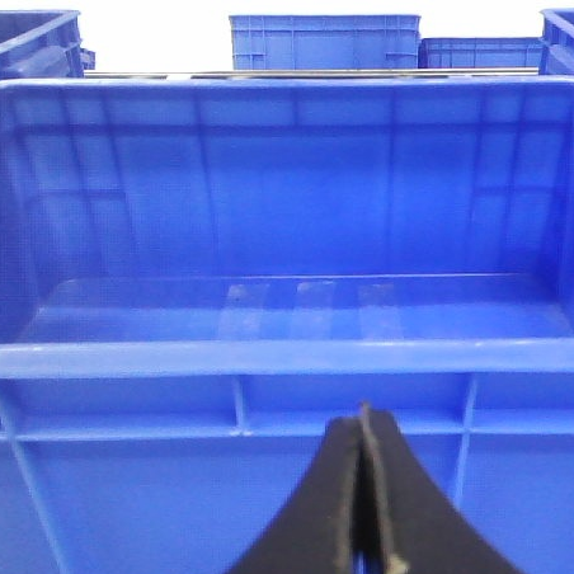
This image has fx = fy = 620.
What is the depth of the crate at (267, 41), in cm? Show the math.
Physical size: about 34.3 cm
Edge pixels: (233, 42), (418, 42)
Apparent size = 418 - 233 = 185 px
Depth = focal length * physical size / apparent size = 620 * 34.3 / 185 = 115.0 cm
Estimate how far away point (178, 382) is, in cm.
17.4
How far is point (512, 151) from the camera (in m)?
0.44
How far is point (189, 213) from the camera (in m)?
0.46
